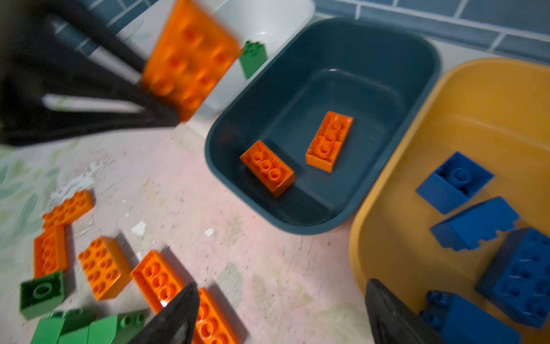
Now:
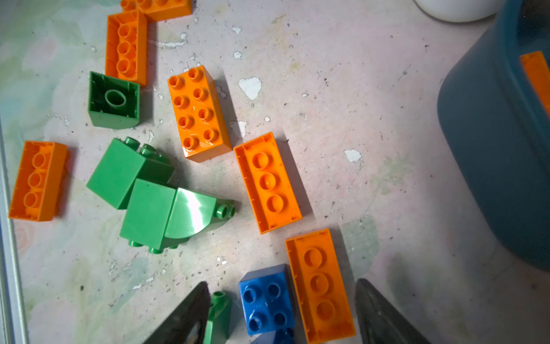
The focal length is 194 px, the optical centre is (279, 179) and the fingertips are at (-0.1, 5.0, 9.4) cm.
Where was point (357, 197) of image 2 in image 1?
[220, 255]
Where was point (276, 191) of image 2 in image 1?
[166, 284]
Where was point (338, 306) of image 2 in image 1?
[224, 337]
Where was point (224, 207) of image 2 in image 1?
[126, 318]
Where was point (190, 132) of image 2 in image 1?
[97, 281]
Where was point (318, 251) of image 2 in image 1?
[202, 307]
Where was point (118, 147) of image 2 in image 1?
[43, 324]
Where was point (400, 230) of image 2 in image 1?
[250, 259]
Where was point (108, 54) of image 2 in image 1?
[35, 263]
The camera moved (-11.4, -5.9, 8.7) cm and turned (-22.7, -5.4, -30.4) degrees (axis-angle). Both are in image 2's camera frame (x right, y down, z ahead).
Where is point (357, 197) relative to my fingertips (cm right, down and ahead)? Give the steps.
Same point in image 1: (220, 255)
Lens distortion: small
Without the rotation = (220, 255) rotated by (22.7, 5.4, 30.4) degrees = (232, 145)
Parallax in x = 232 − 357 = -125 px
Pixels from centre = 232 − 279 = -47 px
Depth = (focal length × move right − pixels from centre × move ahead) ÷ parallax = (194 × (-11.4) − (-47) × 8.7) ÷ (-125) = (-2211.6 − (-408.9)) ÷ (-125) = -1802.7 ÷ (-125) = 14.4 cm
Right of the camera = (x − centre x) × depth ÷ focal length = (357 − 279) × 14.4 ÷ 194 = 5.8 cm
Down from the camera = (y − centre y) × depth ÷ focal length = (197 − 179) × 14.4 ÷ 194 = 1.3 cm
Offset = (right, down, depth) − fingertips = (5.8, 1.3, 14.4) − (-0.1, 5.0, 9.4) = (5.9, -3.7, 5.0) cm
Between the fingers? no
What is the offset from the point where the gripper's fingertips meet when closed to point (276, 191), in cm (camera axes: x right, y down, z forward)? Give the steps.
Same point in image 1: (166, 284)
Lens distortion: small
Without the rotation = (166, 284) rotated by (22.7, 5.4, 30.4) degrees = (181, 142)
Parallax in x = 181 − 276 = -95 px
Pixels from centre = 181 − 279 = -98 px
Depth = (focal length × move right − pixels from centre × move ahead) ÷ parallax = (194 × (-11.4) − (-98) × 8.7) ÷ (-95) = (-2211.6 − (-852.6)) ÷ (-95) = -1359 ÷ (-95) = 14.3 cm
Right of the camera = (x − centre x) × depth ÷ focal length = (276 − 279) × 14.3 ÷ 194 = -0.2 cm
Down from the camera = (y − centre y) × depth ÷ focal length = (191 − 179) × 14.3 ÷ 194 = 0.9 cm
Offset = (right, down, depth) − fingertips = (-0.2, 0.9, 14.3) − (-0.1, 5.0, 9.4) = (-0.1, -4.1, 4.9) cm
Between the fingers? no
